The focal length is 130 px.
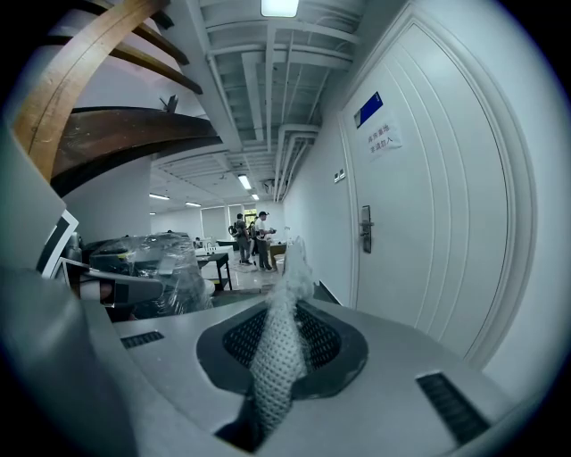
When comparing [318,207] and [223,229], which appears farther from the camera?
[223,229]

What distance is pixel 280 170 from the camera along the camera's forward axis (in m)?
3.15

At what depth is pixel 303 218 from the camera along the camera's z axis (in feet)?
9.28

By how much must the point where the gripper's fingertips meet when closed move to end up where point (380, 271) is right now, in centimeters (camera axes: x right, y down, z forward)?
(62.5, 21.9, 65.5)

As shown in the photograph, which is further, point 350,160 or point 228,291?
point 228,291

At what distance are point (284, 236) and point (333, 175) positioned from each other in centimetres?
381.2

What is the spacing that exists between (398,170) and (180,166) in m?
3.72

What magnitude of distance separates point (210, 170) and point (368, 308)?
3.92m

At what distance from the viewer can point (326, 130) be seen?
1298 mm

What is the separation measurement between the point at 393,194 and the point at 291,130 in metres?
1.47

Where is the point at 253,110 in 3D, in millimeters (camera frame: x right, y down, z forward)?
(-354, -1296, 1142)

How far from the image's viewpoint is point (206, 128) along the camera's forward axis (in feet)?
3.75

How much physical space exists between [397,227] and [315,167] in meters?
1.52

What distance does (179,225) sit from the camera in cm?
435.6

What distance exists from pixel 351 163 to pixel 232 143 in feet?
5.70

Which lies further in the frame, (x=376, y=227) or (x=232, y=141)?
(x=232, y=141)

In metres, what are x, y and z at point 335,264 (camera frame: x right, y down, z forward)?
(0.564, 0.393, 1.468)

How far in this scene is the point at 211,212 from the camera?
15.098 ft

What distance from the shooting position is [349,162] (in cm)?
98.0

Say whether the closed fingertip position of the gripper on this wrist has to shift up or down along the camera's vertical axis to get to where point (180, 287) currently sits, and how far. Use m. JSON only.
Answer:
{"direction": "down", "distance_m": 0.297}

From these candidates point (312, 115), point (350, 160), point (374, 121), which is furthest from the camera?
point (312, 115)

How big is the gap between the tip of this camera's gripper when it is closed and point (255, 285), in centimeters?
294.7

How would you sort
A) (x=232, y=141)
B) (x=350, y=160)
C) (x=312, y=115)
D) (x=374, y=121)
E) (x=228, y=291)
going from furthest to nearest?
(x=228, y=291) → (x=232, y=141) → (x=312, y=115) → (x=350, y=160) → (x=374, y=121)

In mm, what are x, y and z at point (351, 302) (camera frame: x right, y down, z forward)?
(606, 666, 1092)

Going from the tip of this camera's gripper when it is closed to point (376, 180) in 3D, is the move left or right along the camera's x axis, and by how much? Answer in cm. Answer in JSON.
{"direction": "right", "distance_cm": 57.7}

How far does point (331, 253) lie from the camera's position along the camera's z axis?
5.207ft

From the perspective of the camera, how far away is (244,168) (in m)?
3.17
